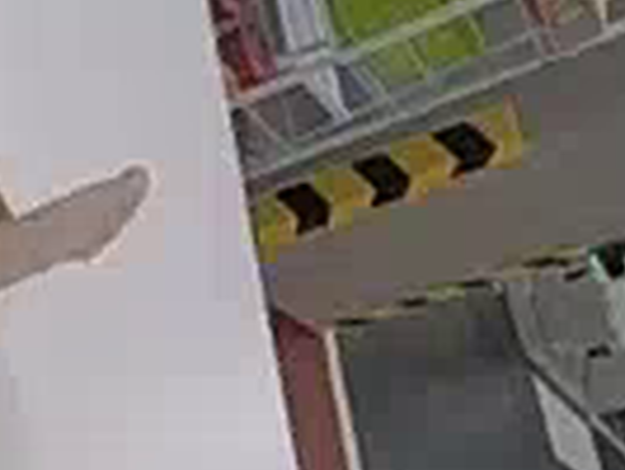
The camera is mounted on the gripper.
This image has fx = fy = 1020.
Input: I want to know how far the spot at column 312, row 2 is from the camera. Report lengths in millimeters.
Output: Around 2040 millimeters.
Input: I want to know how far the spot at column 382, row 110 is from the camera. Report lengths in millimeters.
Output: Around 1850 millimeters.
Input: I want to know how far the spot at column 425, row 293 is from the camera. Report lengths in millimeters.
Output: Around 2915 millimeters.
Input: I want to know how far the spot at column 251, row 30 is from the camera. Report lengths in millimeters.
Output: Around 1822 millimeters.
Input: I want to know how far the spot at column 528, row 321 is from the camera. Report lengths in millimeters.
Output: Around 6956 millimeters.
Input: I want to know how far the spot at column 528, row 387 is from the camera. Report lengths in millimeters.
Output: Around 6533 millimeters.
